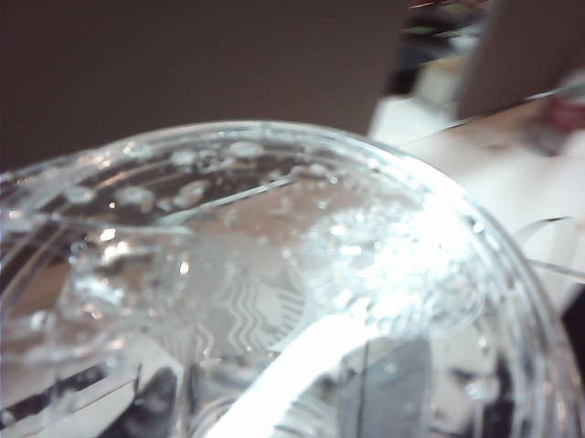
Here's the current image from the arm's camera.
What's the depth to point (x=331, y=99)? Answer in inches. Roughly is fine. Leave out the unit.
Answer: 20
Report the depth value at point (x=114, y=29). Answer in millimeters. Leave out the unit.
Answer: 298
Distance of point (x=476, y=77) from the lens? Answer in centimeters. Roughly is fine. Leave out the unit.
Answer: 70
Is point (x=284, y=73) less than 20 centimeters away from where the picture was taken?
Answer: no
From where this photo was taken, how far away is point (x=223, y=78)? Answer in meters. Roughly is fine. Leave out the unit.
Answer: 0.38
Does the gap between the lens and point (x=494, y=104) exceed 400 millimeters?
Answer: yes
